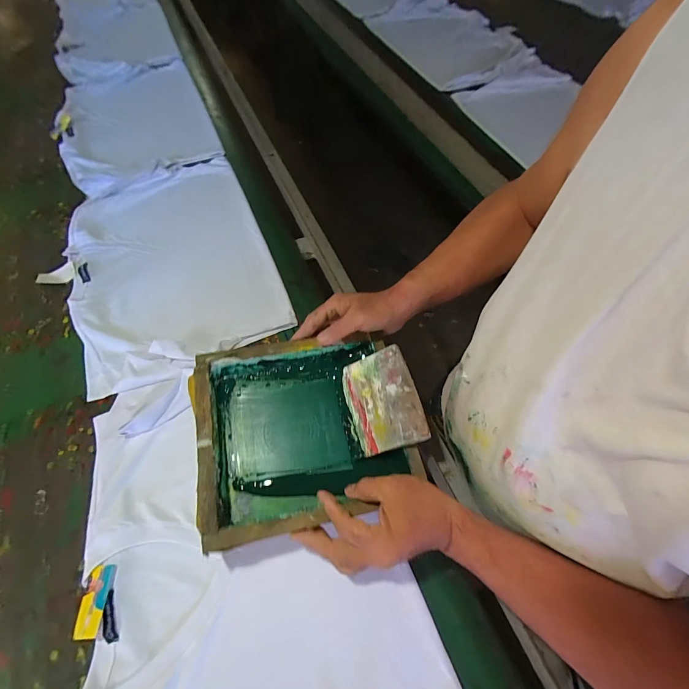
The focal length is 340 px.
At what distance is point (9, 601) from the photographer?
0.41 meters

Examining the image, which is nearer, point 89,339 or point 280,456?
point 280,456

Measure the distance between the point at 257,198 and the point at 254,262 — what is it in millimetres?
175

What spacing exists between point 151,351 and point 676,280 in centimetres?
61.2

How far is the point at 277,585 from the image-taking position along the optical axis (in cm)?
42.0

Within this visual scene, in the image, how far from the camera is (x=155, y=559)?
1.413 feet

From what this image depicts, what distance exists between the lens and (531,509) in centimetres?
34.0

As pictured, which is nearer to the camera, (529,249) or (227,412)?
(529,249)

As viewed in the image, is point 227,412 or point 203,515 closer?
point 203,515

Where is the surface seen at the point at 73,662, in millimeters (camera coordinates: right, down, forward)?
(-309, 362, 390)

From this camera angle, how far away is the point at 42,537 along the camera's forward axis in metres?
0.45

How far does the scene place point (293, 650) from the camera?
15.42 inches

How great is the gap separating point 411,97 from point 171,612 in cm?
116.6

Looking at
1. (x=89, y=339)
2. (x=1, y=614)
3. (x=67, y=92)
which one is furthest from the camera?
(x=67, y=92)

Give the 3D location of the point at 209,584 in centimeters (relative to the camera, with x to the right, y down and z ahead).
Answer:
(-16.5, 29.3, 41.8)

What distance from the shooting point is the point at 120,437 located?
489 millimetres

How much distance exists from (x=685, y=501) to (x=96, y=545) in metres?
0.59

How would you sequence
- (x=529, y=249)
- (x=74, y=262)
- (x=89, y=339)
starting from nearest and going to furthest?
(x=529, y=249), (x=89, y=339), (x=74, y=262)

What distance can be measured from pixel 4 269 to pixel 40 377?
286mm

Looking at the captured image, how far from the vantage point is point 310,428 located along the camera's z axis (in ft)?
1.56

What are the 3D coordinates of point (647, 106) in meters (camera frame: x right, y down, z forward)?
(0.190, -0.149, 0.214)

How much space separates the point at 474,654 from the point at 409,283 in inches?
17.83

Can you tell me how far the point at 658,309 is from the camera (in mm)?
216
